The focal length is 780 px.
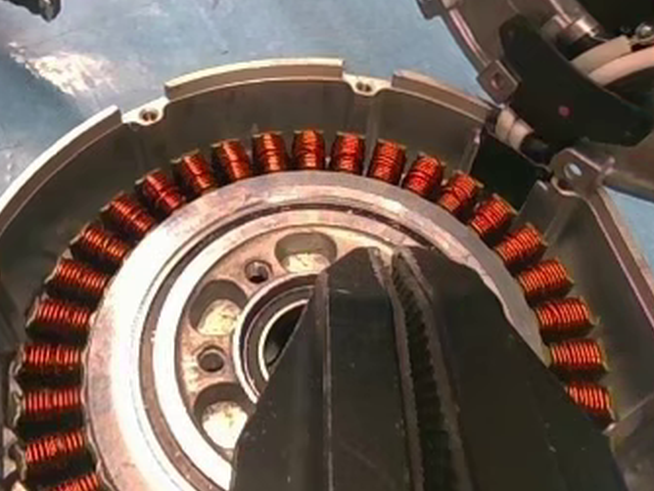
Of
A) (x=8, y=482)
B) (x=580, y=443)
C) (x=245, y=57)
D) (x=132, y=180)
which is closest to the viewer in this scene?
(x=580, y=443)

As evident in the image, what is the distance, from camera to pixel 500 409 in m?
0.07

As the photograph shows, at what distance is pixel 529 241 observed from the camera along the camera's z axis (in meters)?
0.12

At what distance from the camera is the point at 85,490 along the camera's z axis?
9.8cm

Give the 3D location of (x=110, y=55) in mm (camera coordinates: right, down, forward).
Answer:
(-48, -42, 168)

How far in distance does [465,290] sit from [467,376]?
20 mm

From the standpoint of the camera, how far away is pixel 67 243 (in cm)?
11.4

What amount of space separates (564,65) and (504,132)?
16 mm

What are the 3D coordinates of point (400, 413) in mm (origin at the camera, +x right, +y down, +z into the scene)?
(6, 14, 68)

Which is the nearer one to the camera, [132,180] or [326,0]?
[132,180]

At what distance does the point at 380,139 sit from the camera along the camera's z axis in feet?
0.42

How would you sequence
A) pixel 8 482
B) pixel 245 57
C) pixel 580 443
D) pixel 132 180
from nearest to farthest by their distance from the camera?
pixel 580 443 < pixel 8 482 < pixel 132 180 < pixel 245 57

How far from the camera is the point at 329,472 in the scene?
6.2cm

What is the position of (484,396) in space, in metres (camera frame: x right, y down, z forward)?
(0.014, 0.013, 0.069)

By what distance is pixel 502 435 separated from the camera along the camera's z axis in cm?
6.5

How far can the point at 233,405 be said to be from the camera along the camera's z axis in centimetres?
10.8

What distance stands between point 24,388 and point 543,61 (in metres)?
0.08

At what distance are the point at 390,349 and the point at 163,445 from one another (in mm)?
41

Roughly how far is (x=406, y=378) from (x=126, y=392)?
47mm

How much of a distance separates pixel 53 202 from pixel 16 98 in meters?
0.06

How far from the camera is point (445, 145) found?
0.418 feet
